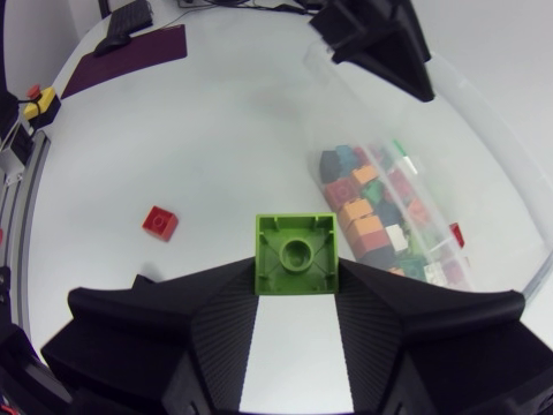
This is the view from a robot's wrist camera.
Prompt: Find the depth of the spot at column 452, row 186. In millimeters, please. Use a full sentence.
Response: In this image, the depth of the spot at column 452, row 186 is roughly 281 mm.

Prompt: i need the depth for the spot at column 346, row 382
In millimeters, please. Use a full sentence.
Response: Relative to the camera, the spot at column 346, row 382 sits at a depth of 226 mm.

Prompt: Give me the depth of the spot at column 150, row 232. In millimeters, please. Use a full sentence.
Response: From where the picture was taken, the spot at column 150, row 232 is about 281 mm away.

Prompt: i need the depth for the spot at column 197, row 263
In millimeters, please. Use a full sentence.
Response: Looking through the camera, the spot at column 197, row 263 is about 286 mm away.

Prompt: Nearer to camera: the spot at column 288, row 150, or the spot at column 204, row 92? Use a full sentence.
Response: Comparing the spot at column 288, row 150 with the spot at column 204, row 92, the nearer to the camera is the spot at column 288, row 150.

Prompt: If you stretched a string from the spot at column 204, row 92 straight to the spot at column 197, row 263, how long would it be (millimeters)? Use a full sentence.
Response: Measured in 3D, the distance from the spot at column 204, row 92 to the spot at column 197, row 263 is 314 mm.

Prompt: i need the depth for the spot at column 212, row 15
In millimeters, please. Use a full sentence.
Response: Relative to the camera, the spot at column 212, row 15 sits at a depth of 658 mm.

